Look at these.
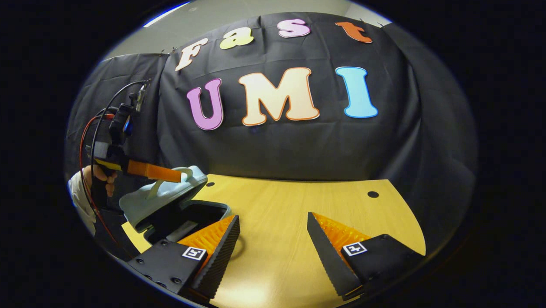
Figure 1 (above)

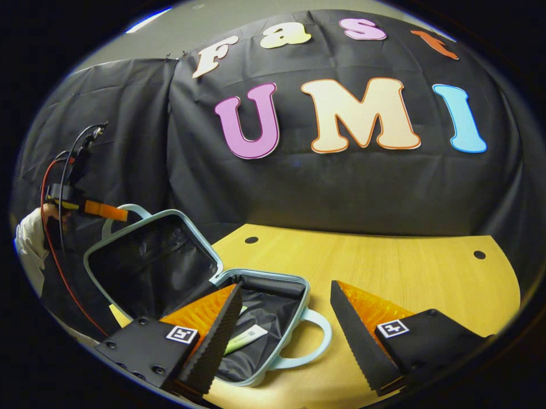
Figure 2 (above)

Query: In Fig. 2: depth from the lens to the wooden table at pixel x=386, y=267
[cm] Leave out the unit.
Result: 42.9
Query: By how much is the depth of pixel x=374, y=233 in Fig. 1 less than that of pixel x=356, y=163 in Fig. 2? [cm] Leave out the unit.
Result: 26.4
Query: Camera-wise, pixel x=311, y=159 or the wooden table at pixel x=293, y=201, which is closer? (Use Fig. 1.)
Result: wooden table at pixel x=293, y=201
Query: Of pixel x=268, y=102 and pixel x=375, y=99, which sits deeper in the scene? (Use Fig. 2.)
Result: pixel x=268, y=102
